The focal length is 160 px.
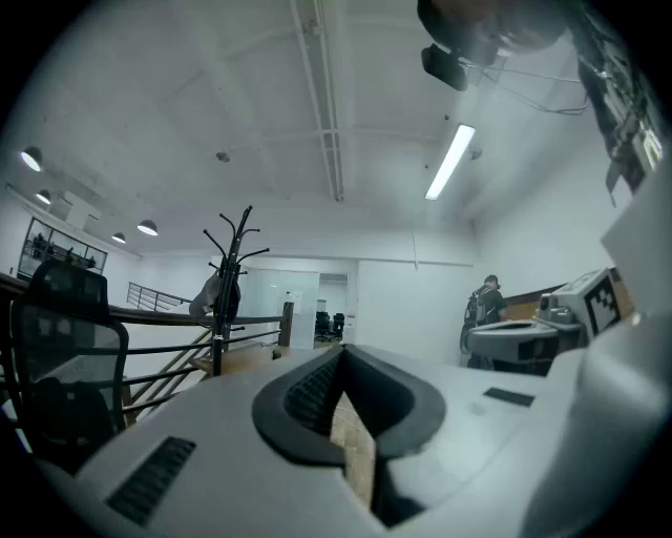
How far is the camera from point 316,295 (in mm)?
4775

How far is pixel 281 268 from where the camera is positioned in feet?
16.44

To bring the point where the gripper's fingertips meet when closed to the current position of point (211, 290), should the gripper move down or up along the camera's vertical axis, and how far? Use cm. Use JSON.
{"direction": "down", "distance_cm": 7.1}

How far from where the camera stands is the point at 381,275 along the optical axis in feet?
9.06

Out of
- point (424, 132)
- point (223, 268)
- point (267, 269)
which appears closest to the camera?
point (223, 268)

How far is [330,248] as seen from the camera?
293.1 centimetres

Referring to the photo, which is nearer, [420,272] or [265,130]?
[265,130]

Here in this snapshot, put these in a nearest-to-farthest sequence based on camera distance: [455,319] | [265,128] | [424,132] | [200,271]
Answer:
[424,132] < [265,128] < [455,319] < [200,271]

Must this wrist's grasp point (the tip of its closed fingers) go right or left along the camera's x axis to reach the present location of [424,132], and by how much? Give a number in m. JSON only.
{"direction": "right", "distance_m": 1.163}

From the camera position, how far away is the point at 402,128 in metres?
1.65

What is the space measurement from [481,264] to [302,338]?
488.5cm

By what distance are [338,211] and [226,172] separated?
8.491 feet

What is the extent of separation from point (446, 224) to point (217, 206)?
5.54m

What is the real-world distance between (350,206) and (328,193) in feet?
1.97

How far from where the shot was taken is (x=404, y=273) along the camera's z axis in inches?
107.65

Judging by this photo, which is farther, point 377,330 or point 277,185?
point 277,185

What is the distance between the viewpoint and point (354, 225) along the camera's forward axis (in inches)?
119.21

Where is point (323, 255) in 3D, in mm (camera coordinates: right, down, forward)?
(-273, -213, 2901)

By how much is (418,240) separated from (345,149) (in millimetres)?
2042

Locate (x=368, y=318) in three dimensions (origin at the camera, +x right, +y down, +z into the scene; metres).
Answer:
(0.494, 0.870, 2.578)

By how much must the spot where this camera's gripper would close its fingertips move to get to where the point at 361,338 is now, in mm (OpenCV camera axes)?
(374, 1138, 2383)

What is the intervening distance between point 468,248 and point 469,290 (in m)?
0.87

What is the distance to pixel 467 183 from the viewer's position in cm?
215.0

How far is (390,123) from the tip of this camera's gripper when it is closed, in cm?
255.5

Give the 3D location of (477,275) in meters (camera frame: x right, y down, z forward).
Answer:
(2.772, 0.169, 2.587)

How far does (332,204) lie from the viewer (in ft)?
10.53
